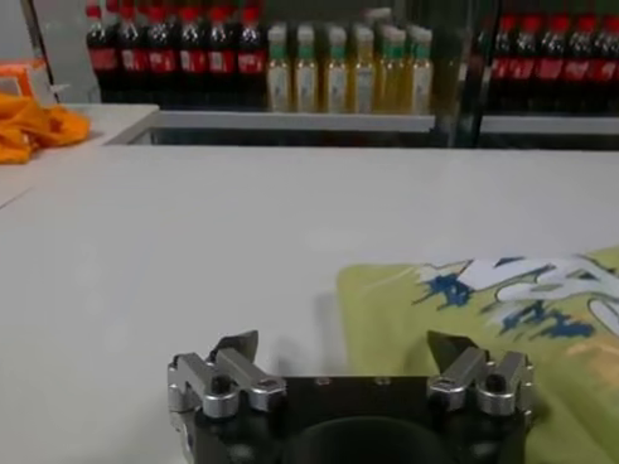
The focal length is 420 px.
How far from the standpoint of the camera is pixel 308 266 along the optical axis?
330mm

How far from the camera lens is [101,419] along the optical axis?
0.679 ft

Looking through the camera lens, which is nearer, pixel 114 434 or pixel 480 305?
pixel 114 434

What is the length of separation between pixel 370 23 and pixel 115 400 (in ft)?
4.066

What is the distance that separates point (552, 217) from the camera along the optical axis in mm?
413

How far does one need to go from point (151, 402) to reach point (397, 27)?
3.804ft

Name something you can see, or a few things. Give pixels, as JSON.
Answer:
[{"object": "T-shirt", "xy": [571, 328]}]

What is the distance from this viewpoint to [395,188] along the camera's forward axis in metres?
0.470

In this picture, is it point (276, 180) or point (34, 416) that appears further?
point (276, 180)

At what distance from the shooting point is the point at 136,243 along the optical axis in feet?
1.171

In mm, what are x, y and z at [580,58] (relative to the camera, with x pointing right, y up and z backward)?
(683, 436, -1029)

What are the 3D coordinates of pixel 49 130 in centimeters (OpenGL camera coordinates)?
(-37.2, 14.5, -60.3)

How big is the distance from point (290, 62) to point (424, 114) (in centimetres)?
36.5

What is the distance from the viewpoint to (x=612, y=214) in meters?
0.421

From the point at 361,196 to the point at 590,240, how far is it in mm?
222

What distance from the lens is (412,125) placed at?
106.9 centimetres

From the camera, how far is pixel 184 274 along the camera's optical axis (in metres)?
0.319

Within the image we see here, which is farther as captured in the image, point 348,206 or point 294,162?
point 294,162
